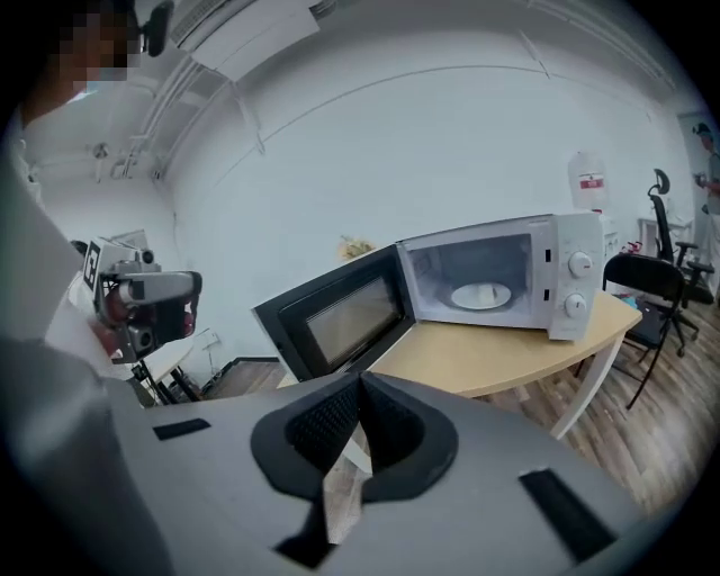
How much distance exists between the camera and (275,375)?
1682mm

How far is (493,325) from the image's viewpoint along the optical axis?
1.169 feet

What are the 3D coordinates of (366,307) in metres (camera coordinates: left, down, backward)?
(-0.011, 0.045, -0.379)

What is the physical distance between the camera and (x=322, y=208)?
3.825 ft

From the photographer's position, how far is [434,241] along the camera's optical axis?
357 millimetres

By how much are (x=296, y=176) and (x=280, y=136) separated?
418 mm

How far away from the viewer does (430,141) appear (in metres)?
0.84

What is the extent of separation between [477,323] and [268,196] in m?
1.62

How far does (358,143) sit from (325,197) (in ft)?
1.46

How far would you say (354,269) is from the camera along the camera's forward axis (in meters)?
0.34

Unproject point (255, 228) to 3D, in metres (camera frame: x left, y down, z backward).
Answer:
(0.951, -0.531, -1.349)

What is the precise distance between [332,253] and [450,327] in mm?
1026

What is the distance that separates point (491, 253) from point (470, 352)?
15.06 inches

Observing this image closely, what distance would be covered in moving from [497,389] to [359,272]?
354 mm

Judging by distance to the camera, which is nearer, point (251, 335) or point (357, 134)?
point (357, 134)

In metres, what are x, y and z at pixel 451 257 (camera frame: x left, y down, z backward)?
(-0.349, -0.118, -0.606)

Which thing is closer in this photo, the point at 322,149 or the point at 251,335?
the point at 322,149

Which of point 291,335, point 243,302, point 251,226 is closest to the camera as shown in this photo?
point 291,335

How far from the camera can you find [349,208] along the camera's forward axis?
112.4 cm

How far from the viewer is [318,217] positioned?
1196 millimetres

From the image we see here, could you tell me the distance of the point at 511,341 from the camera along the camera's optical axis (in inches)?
11.63

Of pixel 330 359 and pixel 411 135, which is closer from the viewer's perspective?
pixel 330 359

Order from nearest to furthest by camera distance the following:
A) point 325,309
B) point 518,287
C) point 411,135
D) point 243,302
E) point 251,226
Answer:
1. point 325,309
2. point 518,287
3. point 411,135
4. point 251,226
5. point 243,302
